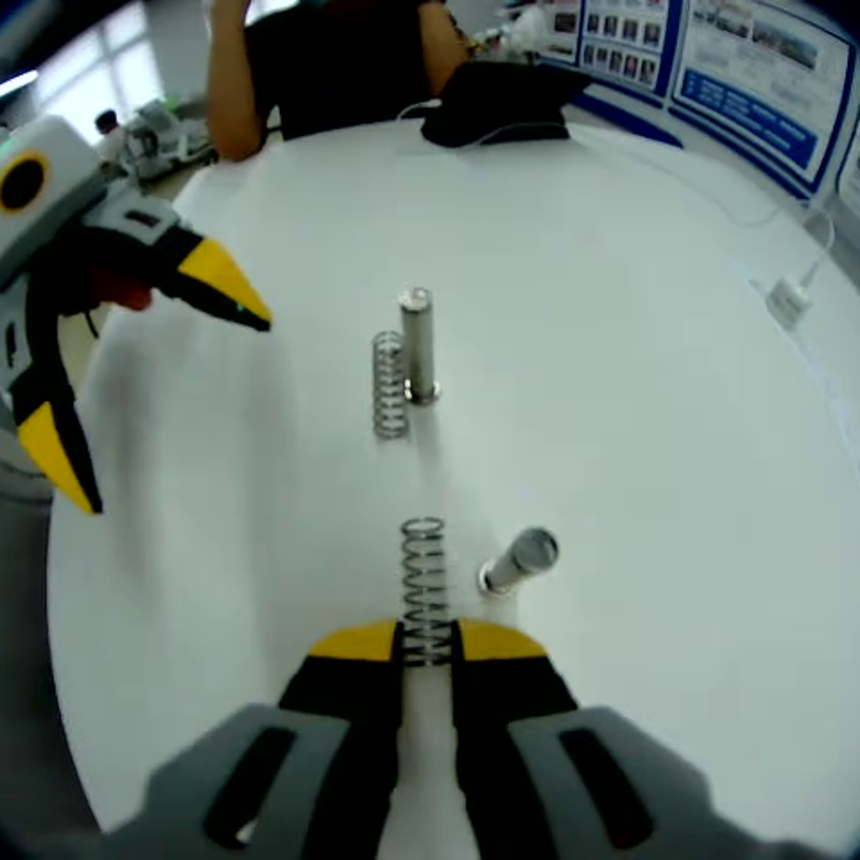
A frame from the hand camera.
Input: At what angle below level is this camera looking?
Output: 60 degrees
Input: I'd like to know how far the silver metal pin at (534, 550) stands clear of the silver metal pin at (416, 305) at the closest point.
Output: 7.4cm
